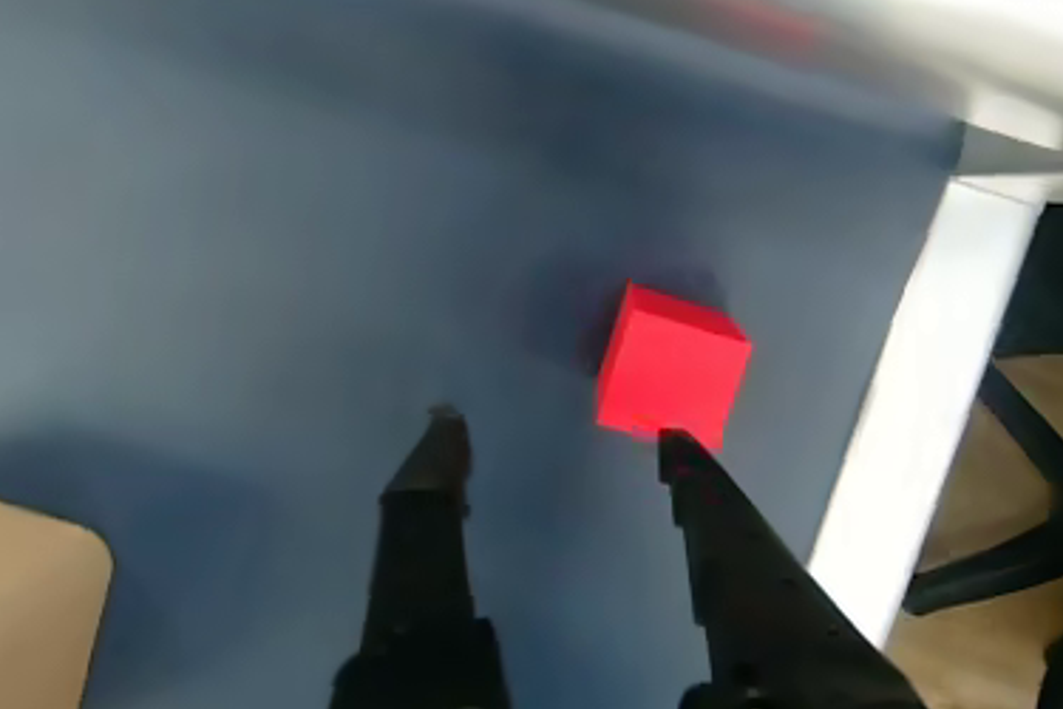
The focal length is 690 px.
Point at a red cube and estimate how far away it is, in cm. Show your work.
Position in the image: (673, 367)
Endpoints: (607, 352), (734, 390)
Size in the image = √((734 − 607)² + (390 − 352)²) = 133 px
Actual size ≈ 3.2 cm
Depth = focal length × actual size ÷ size in the image = 690 × 3.2 ÷ 133 = 16.6 cm
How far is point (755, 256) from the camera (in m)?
0.199
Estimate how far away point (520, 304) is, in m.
0.198
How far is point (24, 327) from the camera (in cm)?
19.1
